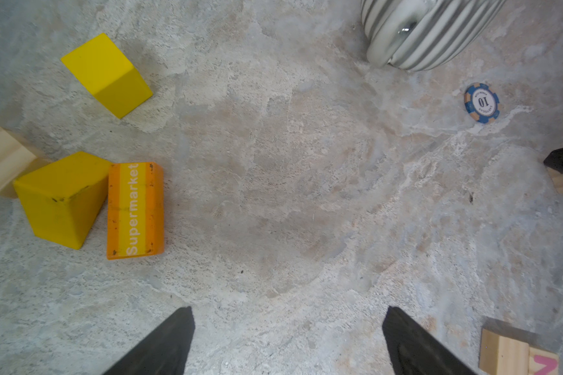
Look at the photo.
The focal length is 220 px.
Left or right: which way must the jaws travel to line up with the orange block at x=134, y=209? left
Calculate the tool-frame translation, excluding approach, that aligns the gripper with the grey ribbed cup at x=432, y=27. 10.1 cm right / 11.7 cm up
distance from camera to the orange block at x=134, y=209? 14.2 cm
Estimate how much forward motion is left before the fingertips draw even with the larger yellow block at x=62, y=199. 5.0 cm
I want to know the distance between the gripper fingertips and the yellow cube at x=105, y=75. 17.3 cm
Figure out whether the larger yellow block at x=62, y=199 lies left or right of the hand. left
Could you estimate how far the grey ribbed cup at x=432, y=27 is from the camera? 15.0 cm
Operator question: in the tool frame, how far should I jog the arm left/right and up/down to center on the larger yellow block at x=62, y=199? 12.9 cm left / 3.0 cm up
